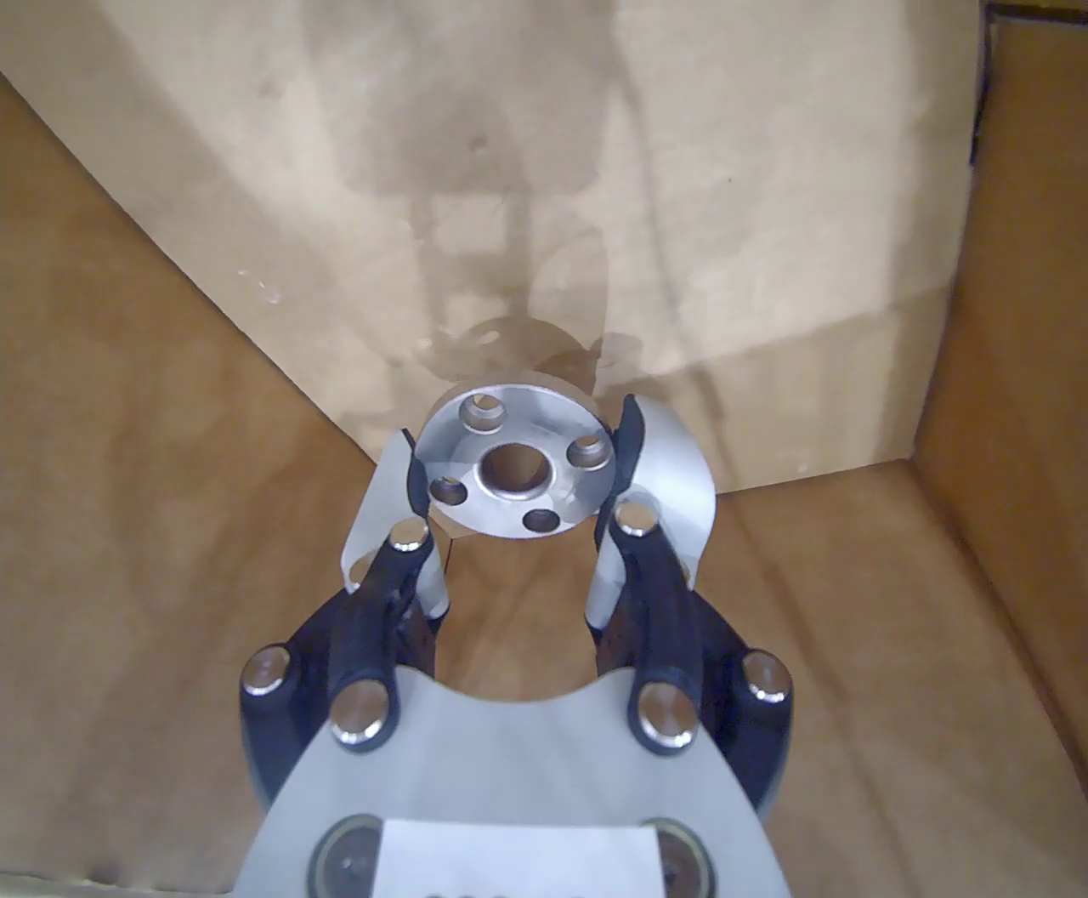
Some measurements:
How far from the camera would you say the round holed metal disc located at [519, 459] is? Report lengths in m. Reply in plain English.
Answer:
The camera is separated from the round holed metal disc located at [519, 459] by 0.120 meters.
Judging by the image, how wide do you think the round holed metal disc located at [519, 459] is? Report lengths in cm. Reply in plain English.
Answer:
The width across the round holed metal disc located at [519, 459] works out to 5.1 centimeters.
